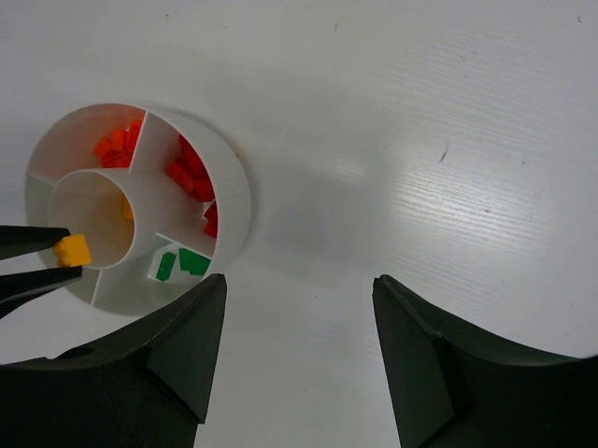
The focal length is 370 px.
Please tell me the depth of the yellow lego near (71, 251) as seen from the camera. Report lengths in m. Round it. roughly 0.19 m
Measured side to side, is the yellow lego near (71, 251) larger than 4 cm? no
